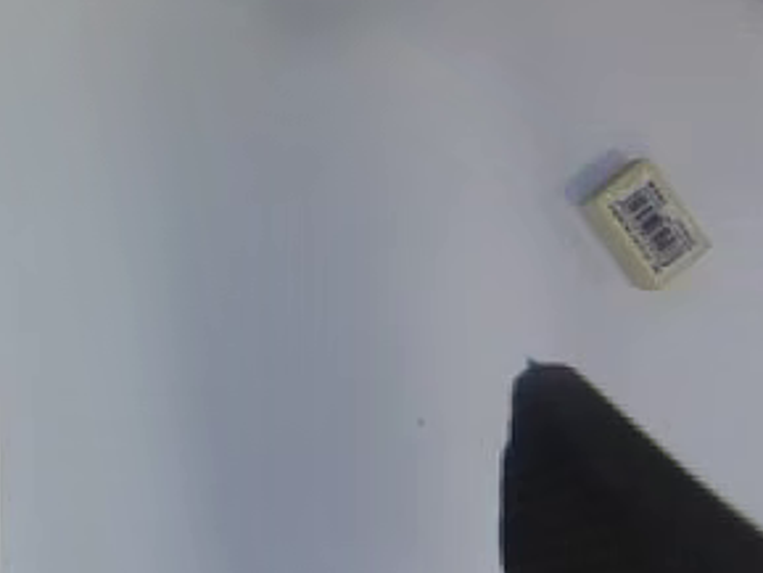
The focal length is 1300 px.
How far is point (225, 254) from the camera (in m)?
0.356
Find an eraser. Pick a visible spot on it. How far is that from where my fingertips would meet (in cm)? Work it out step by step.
Where the fingertips would meet: pixel (252, 462), depth ≈ 12.0 cm
Eraser: pixel (648, 223), depth ≈ 36.9 cm
Ahead = object depth − fingertip depth = 36.9 − 12.0 = 24.9 cm
Right of the fingertips ≈ 11.7 cm
Down from the fingertips ≈ -0.3 cm
Total distance = √(ahead² + right² + down²) = √(24.9² + 11.7² + (-0.3)²) = 27.5 cm
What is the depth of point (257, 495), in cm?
34.8
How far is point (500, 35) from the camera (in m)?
0.380
